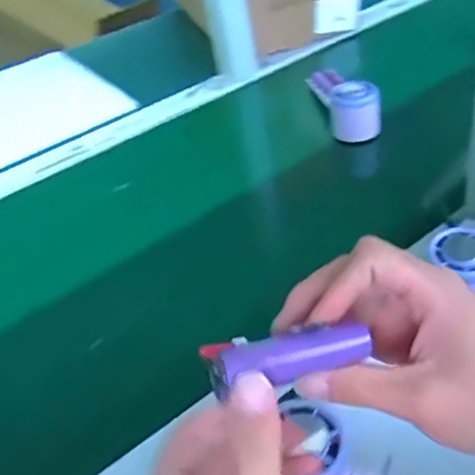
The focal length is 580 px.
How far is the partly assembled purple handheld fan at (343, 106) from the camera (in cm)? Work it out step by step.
Endpoints: (311, 89), (379, 89)
Physical size ≈ 8.6 cm
Size in the image = 379 - 311 = 68 px
Distance = focal length × physical size / size in the image = 580 × 8.6 / 68 = 73.4 cm
